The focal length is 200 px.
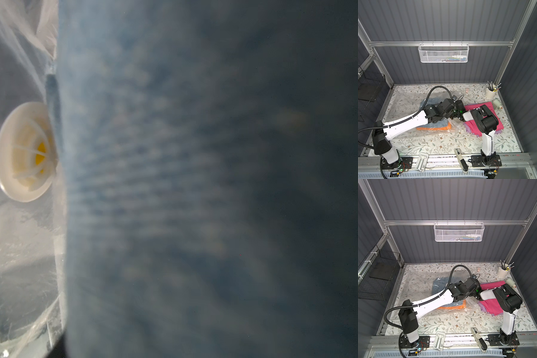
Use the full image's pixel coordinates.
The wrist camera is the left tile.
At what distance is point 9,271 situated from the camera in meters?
0.523

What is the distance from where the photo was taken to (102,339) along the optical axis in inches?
3.62

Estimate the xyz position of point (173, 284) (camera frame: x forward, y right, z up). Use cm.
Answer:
(9.5, -0.3, -4.5)

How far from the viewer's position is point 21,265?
1.769ft

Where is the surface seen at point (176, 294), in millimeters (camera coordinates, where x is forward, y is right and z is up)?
(93, -2, -49)

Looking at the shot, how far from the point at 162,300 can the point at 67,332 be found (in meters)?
0.045

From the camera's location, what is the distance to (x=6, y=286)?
527 millimetres

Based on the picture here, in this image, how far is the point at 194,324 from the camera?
88 mm

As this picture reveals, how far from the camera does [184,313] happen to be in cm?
9.0

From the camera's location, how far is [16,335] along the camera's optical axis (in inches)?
22.59

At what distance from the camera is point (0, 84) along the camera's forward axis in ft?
1.383
